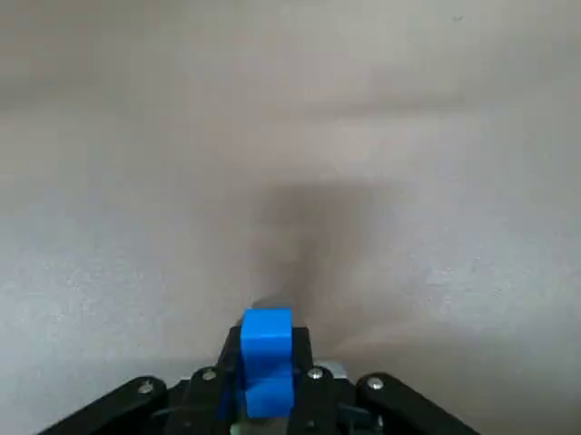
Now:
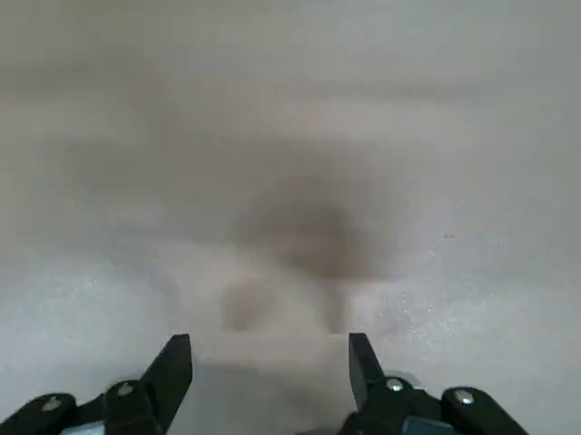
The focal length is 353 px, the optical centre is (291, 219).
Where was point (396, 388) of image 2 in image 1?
on the gripper
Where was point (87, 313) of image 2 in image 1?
[38, 178]
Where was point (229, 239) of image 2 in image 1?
[190, 60]
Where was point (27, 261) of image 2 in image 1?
out of view
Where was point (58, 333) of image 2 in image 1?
[9, 207]
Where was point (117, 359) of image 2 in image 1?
[80, 232]
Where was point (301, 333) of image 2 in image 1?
[289, 173]
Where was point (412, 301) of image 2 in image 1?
[420, 115]
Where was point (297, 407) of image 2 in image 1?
[294, 270]
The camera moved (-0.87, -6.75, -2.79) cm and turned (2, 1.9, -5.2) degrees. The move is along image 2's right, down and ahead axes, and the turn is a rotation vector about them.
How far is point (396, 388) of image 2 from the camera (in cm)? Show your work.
In image 1: it moves with the camera, so can't triangulate
Estimated depth ≈ 9.9 cm
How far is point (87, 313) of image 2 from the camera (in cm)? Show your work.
In image 1: (38, 178)
Lens distortion: small
Corrected for the turn = (38, 178) rotated by (-2, -1.9, 5.2) degrees = (25, 166)
Parallax in y = 166 - 313 = -147 px
Pixels from centre = 166 - 219 = -53 px
Depth = (focal length · move down - pixels from centre · move ahead) / parallax = (353 · (-6.75) - (-53) · (-2.79)) / (-147) = (-2382.75 - 147.87) / (-147) = -2530.62 / (-147) = 17.2 cm
